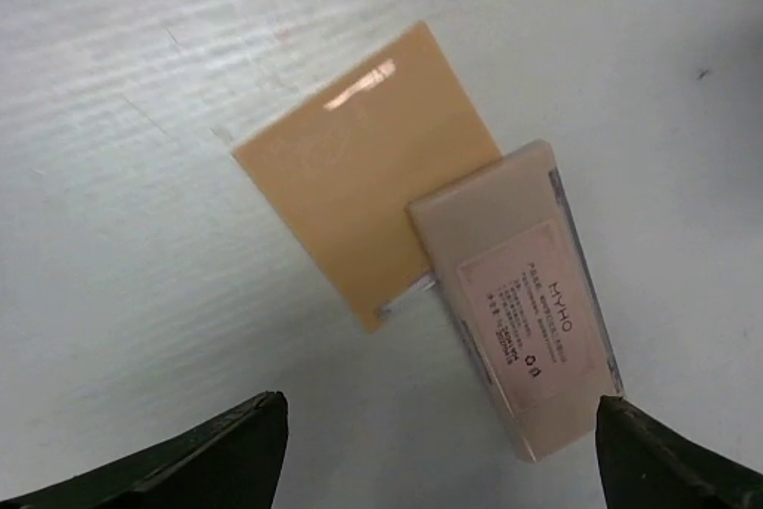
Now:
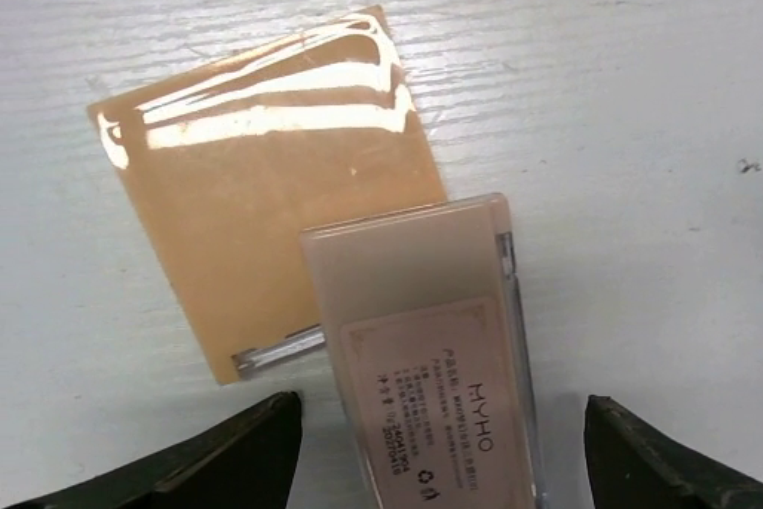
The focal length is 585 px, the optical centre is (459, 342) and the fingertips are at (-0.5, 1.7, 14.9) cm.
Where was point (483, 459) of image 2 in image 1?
[566, 337]
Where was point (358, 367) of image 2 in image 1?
[472, 292]
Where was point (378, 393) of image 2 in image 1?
[488, 308]
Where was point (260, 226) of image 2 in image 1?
[374, 208]
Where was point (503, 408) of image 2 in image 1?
[574, 296]
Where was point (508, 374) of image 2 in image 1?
[573, 270]
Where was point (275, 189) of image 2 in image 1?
[379, 177]
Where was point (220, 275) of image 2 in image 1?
[355, 251]
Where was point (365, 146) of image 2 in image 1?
[436, 128]
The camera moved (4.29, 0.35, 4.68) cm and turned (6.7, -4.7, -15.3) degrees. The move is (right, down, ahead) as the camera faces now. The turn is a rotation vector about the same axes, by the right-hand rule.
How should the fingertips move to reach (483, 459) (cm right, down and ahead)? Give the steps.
Match in image 1: (566, 337)
Lens distortion: small
Corrected for the turn = (566, 337) rotated by (-6.7, 4.7, 15.3) degrees = (605, 441)
Shift in x = 605 − 483 = 122 px
Pixels from centre = 605 − 459 = 146 px
Depth = (focal length × move right − pixels from centre × move ahead) ÷ shift = (585 × 4.29 − 146 × 4.68) ÷ 122 = (2509.65 − 683.28) ÷ 122 = 1826.37 ÷ 122 = 15.0 cm
Right of the camera = (x − centre x) × depth ÷ focal length = (483 − 459) × 15.0 ÷ 585 = 0.6 cm
Down from the camera = (y − centre y) × depth ÷ focal length = (459 − 342) × 15.0 ÷ 585 = 3.0 cm
From the fingertips = (right, down, depth) − fingertips = (0.6, 3.0, 15.0) − (-0.5, 1.7, 14.9) = (1.1, 1.3, 0.1) cm
Would closing now pinch that exact spot? yes
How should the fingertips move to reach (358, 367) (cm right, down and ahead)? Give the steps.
Match in image 1: (472, 292)
Lens distortion: small
Corrected for the turn = (472, 292) rotated by (-6.7, 4.7, 15.3) degrees = (523, 371)
Shift in x = 523 − 358 = 165 px
Pixels from centre = 523 − 459 = 64 px
Depth = (focal length × move right − pixels from centre × move ahead) ÷ shift = (585 × 4.29 − 64 × 4.68) ÷ 165 = (2509.65 − 299.52) ÷ 165 = 2210.13 ÷ 165 = 13.4 cm
Right of the camera = (x − centre x) × depth ÷ focal length = (358 − 459) × 13.4 ÷ 585 = -2.3 cm
Down from the camera = (y − centre y) × depth ÷ focal length = (367 − 342) × 13.4 ÷ 585 = 0.6 cm
From the fingertips = (right, down, depth) − fingertips = (-2.3, 0.6, 13.4) − (-0.5, 1.7, 14.9) = (-1.8, -1.1, -1.5) cm
Would closing now pinch that exact spot? no
